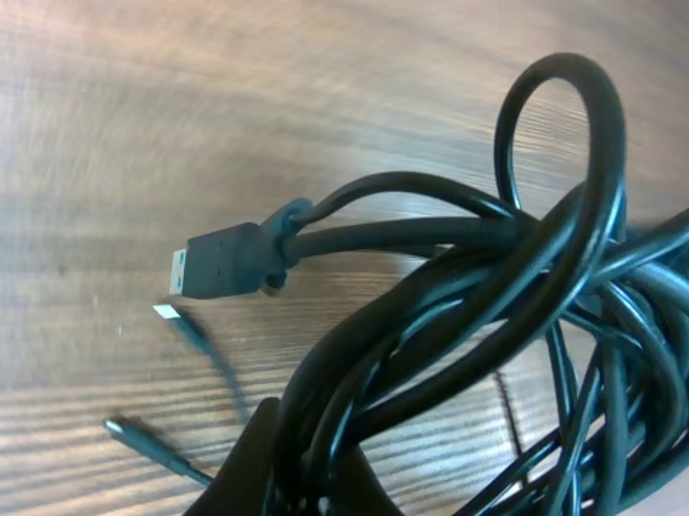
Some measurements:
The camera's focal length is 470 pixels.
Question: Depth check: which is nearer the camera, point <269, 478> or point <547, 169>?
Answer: point <269, 478>

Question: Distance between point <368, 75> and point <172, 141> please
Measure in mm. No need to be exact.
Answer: 111

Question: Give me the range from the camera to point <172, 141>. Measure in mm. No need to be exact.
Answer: 188

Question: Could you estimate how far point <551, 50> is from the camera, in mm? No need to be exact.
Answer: 331

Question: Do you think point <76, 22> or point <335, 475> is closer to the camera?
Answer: point <335, 475>

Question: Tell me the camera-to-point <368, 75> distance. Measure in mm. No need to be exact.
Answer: 244

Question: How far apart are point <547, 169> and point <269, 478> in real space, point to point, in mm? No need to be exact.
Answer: 321

